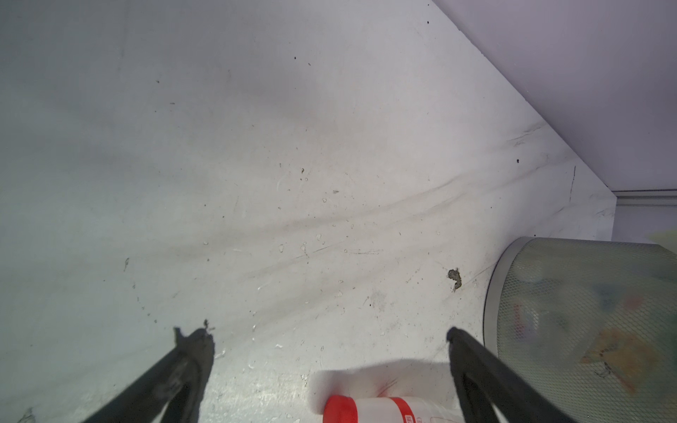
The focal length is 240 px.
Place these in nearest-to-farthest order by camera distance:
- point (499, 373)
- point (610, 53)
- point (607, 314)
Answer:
point (499, 373) → point (607, 314) → point (610, 53)

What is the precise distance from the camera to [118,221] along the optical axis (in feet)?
0.465

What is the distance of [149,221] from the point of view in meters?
0.149

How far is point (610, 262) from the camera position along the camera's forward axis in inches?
10.32

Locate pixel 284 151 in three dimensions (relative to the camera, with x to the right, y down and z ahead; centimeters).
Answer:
(-3.8, -4.2, 18.7)

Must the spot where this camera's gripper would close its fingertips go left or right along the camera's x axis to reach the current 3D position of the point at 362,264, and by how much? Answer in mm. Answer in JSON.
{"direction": "right", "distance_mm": 27}

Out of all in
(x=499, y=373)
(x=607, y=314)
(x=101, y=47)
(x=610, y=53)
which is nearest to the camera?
(x=499, y=373)

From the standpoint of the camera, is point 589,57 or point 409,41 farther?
point 589,57

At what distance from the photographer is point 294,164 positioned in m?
0.192

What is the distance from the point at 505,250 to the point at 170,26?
0.437 m

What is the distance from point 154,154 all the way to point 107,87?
4.1 cm

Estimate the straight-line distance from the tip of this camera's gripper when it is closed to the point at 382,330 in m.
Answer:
0.166

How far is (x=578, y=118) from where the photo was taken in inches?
16.06

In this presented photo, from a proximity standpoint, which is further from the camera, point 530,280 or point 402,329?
point 530,280

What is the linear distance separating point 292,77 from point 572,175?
0.559 meters

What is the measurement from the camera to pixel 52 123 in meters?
0.128

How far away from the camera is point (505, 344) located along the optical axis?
305 mm

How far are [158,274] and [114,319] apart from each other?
0.103 feet

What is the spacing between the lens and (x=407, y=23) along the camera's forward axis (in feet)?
0.802

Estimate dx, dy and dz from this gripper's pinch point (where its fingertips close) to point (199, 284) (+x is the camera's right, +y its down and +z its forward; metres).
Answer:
(-0.092, -0.001, 0.068)

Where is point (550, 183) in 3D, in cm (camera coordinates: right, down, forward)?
(37.6, -3.9, 41.0)

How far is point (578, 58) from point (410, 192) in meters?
0.302

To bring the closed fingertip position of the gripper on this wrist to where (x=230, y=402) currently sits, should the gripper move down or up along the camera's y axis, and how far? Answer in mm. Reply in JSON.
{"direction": "down", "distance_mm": 84}

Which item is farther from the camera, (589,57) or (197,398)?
(589,57)

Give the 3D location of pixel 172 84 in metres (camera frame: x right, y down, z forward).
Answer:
(-0.103, -0.074, 0.152)

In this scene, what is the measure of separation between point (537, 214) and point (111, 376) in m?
0.536

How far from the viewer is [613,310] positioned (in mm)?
244
